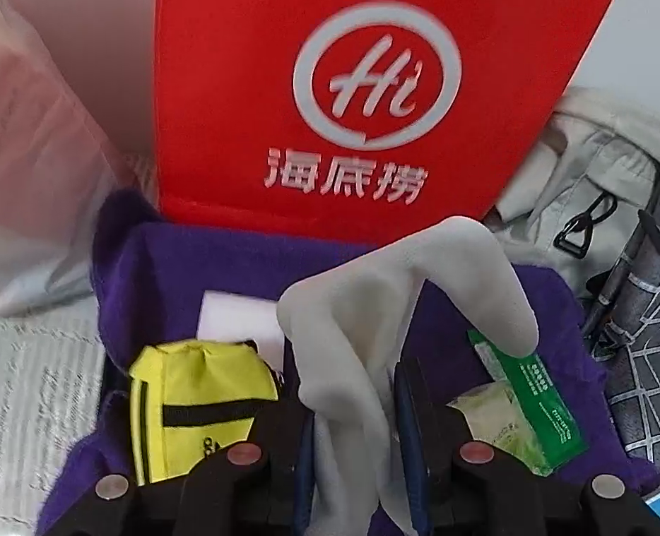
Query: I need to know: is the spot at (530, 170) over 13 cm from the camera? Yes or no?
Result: yes
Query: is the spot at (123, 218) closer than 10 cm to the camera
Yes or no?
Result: no
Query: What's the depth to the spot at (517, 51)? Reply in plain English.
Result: The distance between the lens and the spot at (517, 51) is 19.0 cm.
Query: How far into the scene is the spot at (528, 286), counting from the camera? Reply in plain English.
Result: The depth of the spot at (528, 286) is 32.4 cm.
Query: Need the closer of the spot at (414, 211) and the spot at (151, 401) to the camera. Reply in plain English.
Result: Weighing the spot at (414, 211) against the spot at (151, 401) for camera distance, the nearer is the spot at (151, 401).
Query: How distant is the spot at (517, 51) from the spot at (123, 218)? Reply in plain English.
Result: In the real scene, the spot at (123, 218) and the spot at (517, 51) are separated by 25.0 cm, point to point.
